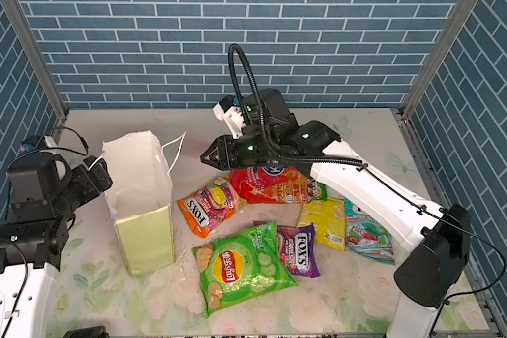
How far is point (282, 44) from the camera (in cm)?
107.8
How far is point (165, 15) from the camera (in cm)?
100.0
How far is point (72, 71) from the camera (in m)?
1.15
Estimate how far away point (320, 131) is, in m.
0.58
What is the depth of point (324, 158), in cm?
54.9
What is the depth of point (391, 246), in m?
0.91
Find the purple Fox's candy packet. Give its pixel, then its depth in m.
(296, 243), 0.884 m
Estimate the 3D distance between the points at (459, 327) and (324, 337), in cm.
30.2
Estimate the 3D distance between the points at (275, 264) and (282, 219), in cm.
17.1
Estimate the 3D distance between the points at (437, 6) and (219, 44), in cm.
60.9
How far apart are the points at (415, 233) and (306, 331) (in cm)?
45.9
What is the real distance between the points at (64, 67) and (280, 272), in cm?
86.4
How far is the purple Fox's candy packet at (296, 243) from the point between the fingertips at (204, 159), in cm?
32.1
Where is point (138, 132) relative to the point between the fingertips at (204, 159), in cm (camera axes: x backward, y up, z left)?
-4.9, 5.9, 15.2
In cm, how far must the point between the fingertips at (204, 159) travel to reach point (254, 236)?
23.6
